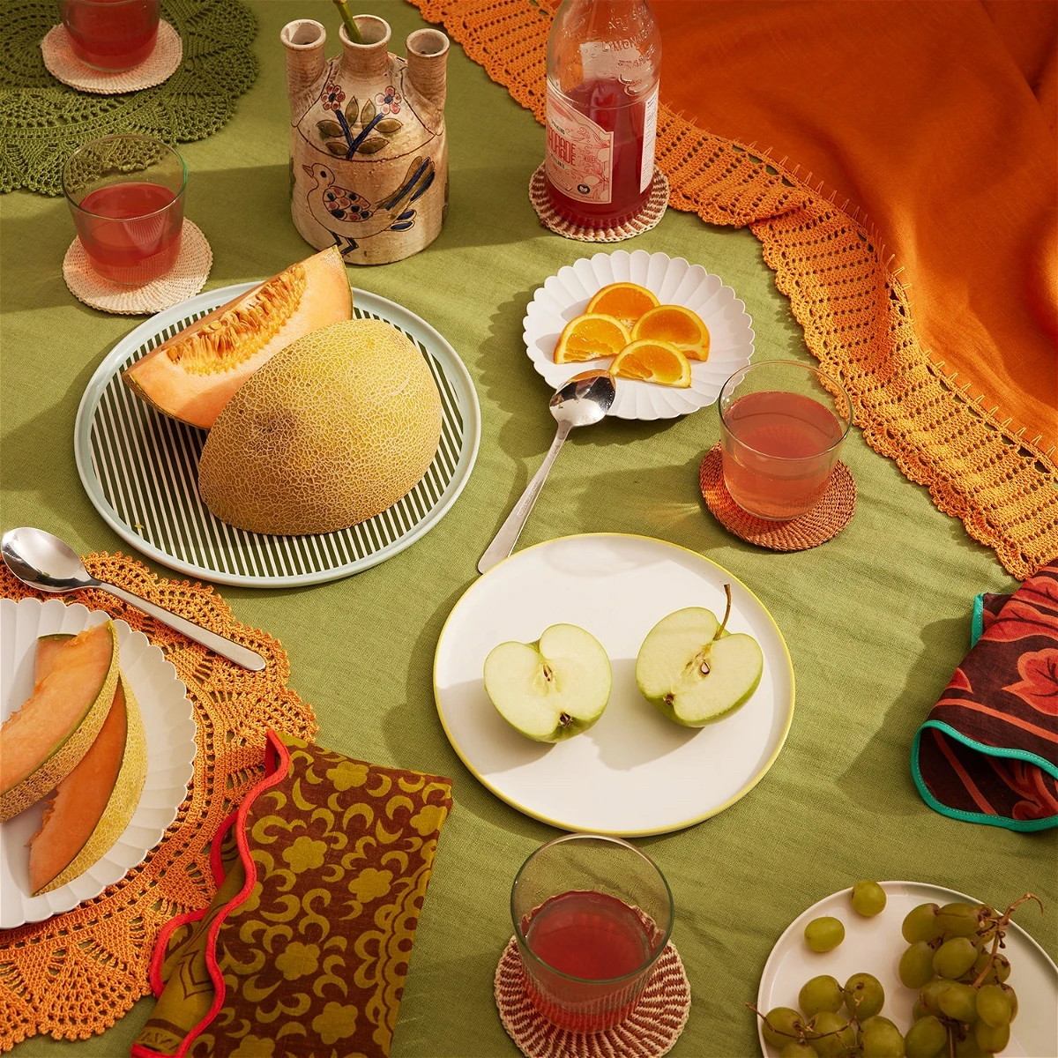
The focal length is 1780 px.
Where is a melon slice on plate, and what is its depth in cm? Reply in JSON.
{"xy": [89, 789], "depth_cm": 100.1}
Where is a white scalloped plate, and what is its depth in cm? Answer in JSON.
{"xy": [668, 292], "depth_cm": 126.8}
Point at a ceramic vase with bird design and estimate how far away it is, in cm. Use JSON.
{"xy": [366, 139], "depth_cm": 120.1}
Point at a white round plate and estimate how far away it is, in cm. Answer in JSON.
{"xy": [169, 450], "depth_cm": 116.8}
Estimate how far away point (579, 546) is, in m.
1.146
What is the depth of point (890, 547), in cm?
116.6
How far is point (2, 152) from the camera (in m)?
1.335
